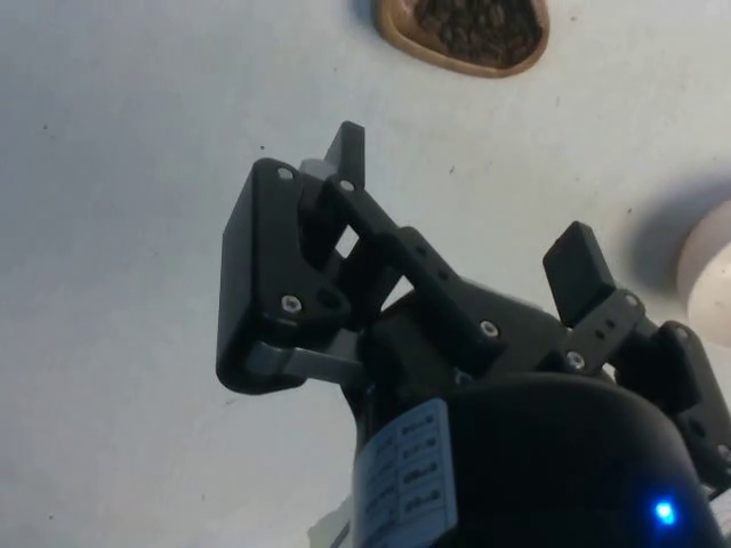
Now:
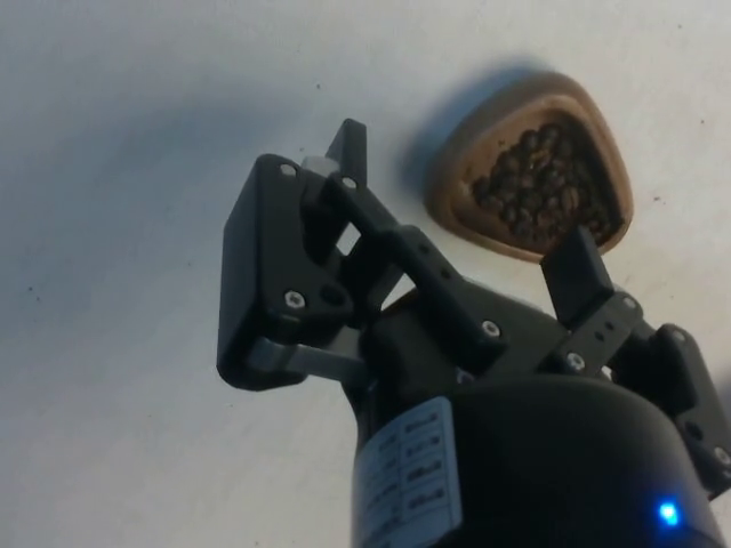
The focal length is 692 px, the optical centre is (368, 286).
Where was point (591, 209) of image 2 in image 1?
[516, 25]
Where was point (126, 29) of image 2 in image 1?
out of view
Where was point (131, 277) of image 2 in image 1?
[128, 111]
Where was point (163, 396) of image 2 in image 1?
[163, 232]
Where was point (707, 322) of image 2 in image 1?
[632, 143]
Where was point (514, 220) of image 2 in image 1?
[451, 39]
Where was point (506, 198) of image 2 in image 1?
[443, 18]
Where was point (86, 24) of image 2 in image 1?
out of view
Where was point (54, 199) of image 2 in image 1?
[59, 34]
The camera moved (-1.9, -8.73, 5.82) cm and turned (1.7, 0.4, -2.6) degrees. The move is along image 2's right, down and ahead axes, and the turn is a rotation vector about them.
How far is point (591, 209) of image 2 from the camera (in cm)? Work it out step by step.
In image 1: (516, 25)
Lens distortion: small
Without the rotation = (516, 25) rotated by (-1.7, -0.4, 2.6) degrees = (521, 55)
Disparity in y = 55 - 209 = -154 px
Pixels from centre = 55 - 286 = -231 px
Depth = (focal length * move down - pixels from centre * move ahead) / disparity = (692 * (-8.73) - (-231) * 5.82) / (-154) = (-6041.16 - (-1344.42)) / (-154) = -4696.74 / (-154) = 30.5 cm
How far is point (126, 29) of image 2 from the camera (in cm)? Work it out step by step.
In image 1: out of view, so can't triangulate
Depth by eye ≈ 25.8 cm
